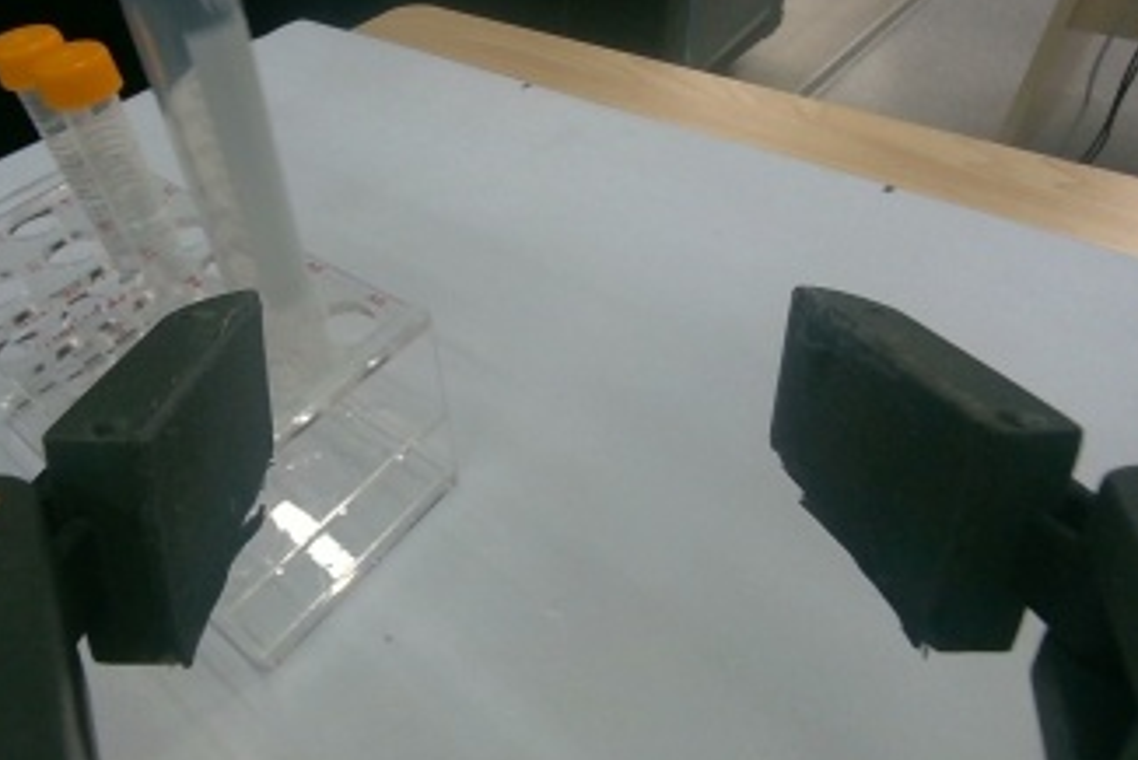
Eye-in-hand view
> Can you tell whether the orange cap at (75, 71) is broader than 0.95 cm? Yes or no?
Yes
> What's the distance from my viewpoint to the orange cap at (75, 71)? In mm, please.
202 mm
